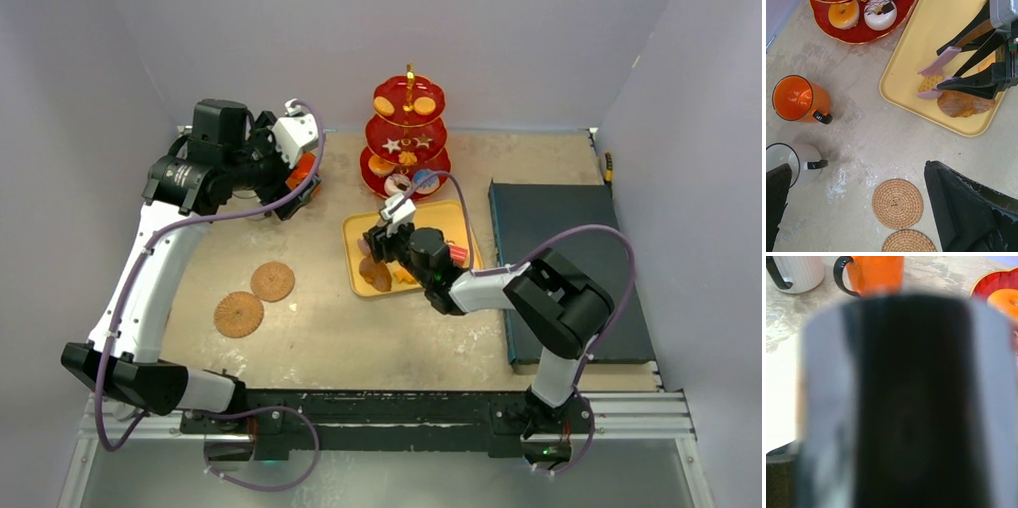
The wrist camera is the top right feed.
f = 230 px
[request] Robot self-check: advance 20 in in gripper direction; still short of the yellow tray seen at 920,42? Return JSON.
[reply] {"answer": false}
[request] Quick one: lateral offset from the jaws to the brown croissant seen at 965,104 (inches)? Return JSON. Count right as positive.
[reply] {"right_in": 6.9}
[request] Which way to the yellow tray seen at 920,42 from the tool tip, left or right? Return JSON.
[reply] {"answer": "right"}
